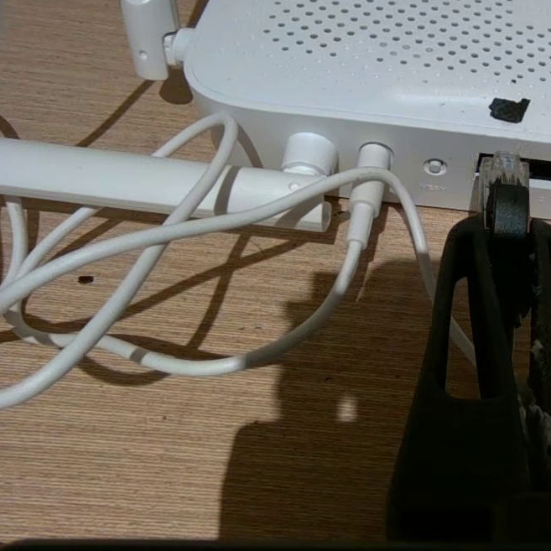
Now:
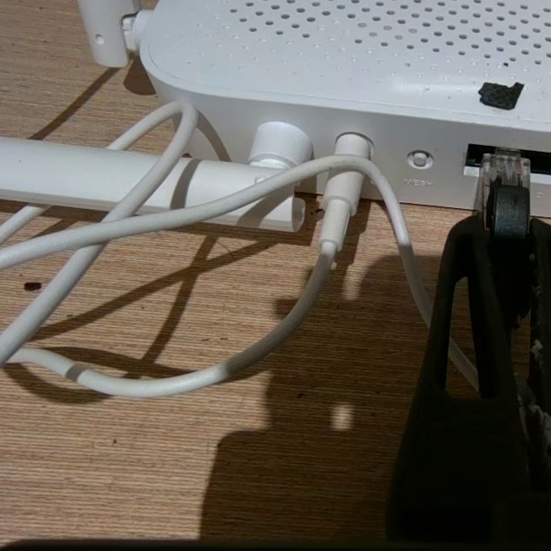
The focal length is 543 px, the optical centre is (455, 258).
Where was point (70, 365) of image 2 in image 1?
[132, 349]
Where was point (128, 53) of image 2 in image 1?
[168, 67]
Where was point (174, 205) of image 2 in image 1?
[218, 208]
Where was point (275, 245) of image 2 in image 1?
[303, 244]
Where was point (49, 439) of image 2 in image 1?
[106, 415]
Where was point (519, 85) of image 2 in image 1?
[526, 100]
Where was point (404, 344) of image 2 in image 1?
[420, 333]
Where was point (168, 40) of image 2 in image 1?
[209, 58]
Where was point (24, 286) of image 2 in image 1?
[78, 279]
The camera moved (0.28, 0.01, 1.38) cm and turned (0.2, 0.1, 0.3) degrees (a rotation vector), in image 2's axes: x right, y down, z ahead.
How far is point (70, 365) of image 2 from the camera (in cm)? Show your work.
In image 1: (132, 349)
Lens distortion: small
With the camera's turn undone = (132, 349) rotated by (-0.2, -0.1, -0.3) degrees = (131, 353)
Shift in x = 131 − 70 = 61 px
Pixels from centre = 131 − 455 = -324 px
Depth = (focal length × move right − pixels from centre × move ahead) ÷ shift = (543 × 0.28 − (-324) × 1.38) ÷ 61 = (152.04 − (-447.12)) ÷ 61 = 599.16 ÷ 61 = 9.8 cm
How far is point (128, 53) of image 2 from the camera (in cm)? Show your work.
In image 1: (168, 67)
Lens distortion: small
With the camera's turn undone = (168, 67) rotated by (-0.2, -0.1, -0.3) degrees = (166, 70)
Shift in x = 166 − 128 = 38 px
Pixels from centre = 166 − 455 = -289 px
Depth = (focal length × move right − pixels from centre × move ahead) ÷ shift = (543 × 0.28 − (-289) × 1.38) ÷ 38 = (152.04 − (-398.82)) ÷ 38 = 550.86 ÷ 38 = 14.5 cm
